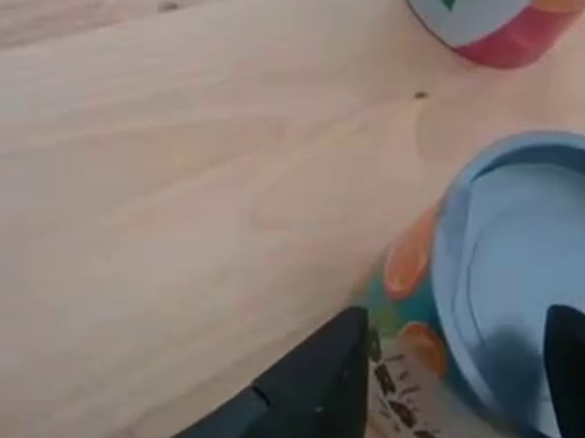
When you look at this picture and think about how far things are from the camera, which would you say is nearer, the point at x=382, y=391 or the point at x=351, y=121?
When the point at x=382, y=391 and the point at x=351, y=121 are compared by distance to the camera, the closer is the point at x=382, y=391.
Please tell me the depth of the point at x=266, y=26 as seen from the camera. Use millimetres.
Looking through the camera, the point at x=266, y=26 is about 183 mm away.
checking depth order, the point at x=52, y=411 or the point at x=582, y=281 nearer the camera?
In the depth comparison of the point at x=52, y=411 and the point at x=582, y=281, the closer one is the point at x=582, y=281.
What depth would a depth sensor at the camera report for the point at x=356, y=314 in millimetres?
The point at x=356, y=314 has a depth from the camera of 100 mm.
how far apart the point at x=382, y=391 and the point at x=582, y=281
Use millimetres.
The segment joining the point at x=382, y=391 and the point at x=582, y=281 has a length of 46 mm.
